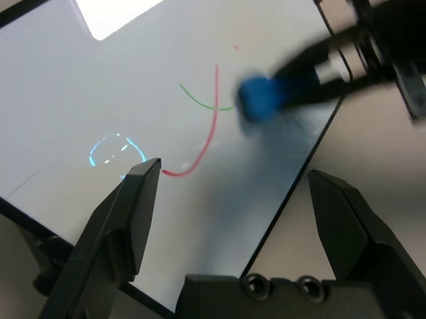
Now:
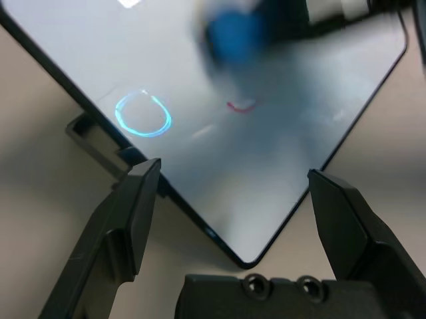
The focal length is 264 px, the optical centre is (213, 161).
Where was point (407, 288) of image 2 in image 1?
on the gripper
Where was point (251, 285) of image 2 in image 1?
on the gripper
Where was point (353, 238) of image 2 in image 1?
on the gripper
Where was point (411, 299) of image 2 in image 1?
on the gripper
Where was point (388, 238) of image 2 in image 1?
on the gripper
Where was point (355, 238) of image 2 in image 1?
on the gripper
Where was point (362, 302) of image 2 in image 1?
on the gripper
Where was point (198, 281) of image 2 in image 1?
on the gripper
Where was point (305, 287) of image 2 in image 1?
on the gripper
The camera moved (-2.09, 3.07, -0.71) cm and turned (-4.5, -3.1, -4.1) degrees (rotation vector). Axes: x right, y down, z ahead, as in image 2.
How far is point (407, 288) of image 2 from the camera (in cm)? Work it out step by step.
Match in image 1: it moves with the camera, so can't triangulate
Depth by eye ≈ 6.9 cm
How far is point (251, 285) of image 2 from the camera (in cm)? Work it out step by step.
Match in image 1: it moves with the camera, so can't triangulate
Depth by eye ≈ 6.2 cm
